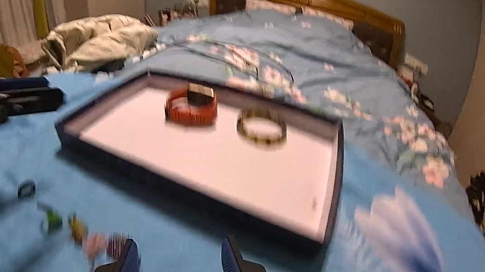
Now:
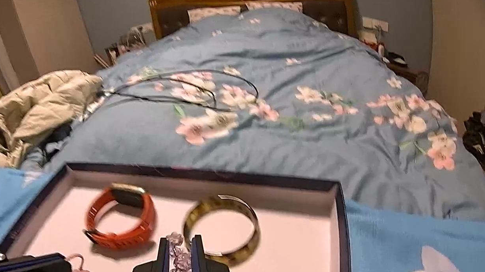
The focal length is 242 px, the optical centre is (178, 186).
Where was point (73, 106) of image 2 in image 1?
[129, 47]
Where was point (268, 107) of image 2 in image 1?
[300, 93]
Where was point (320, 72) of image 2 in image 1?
[350, 83]
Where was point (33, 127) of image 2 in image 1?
[91, 54]
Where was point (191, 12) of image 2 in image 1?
[249, 0]
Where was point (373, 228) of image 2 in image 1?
[361, 161]
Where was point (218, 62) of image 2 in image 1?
[265, 47]
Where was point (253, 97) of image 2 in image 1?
[288, 83]
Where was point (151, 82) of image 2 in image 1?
[207, 44]
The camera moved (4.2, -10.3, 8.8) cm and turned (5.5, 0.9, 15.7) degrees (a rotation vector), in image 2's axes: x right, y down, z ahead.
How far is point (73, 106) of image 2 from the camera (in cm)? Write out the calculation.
In image 1: (129, 47)
Lens distortion: too large to triangulate
Depth by eye ≈ 78.6 cm
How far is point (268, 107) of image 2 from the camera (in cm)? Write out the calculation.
In image 1: (300, 93)
Lens distortion: too large to triangulate
Depth by eye ≈ 57.3 cm
